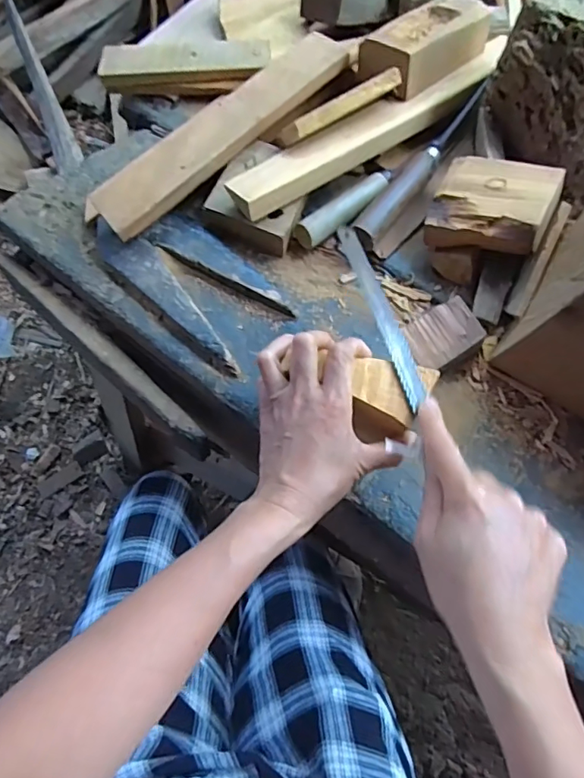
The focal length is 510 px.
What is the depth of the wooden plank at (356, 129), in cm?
53.7
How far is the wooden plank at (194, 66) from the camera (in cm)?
60.5
